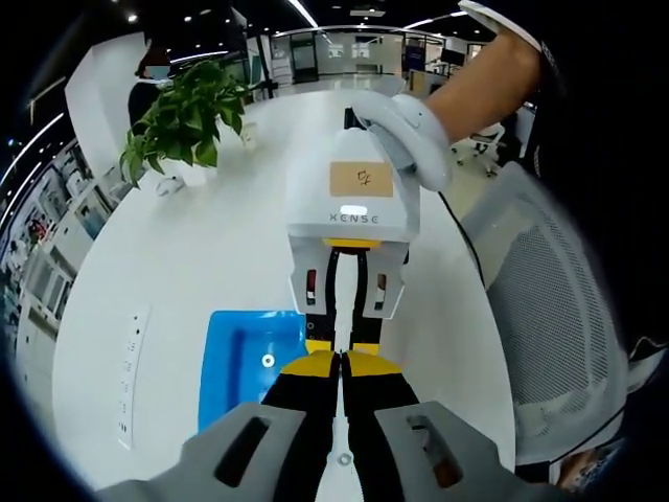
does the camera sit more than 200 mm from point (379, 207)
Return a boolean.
false
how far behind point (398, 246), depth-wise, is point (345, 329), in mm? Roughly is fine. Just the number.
118
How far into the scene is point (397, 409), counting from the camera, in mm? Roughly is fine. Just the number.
54
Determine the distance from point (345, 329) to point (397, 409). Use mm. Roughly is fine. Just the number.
220
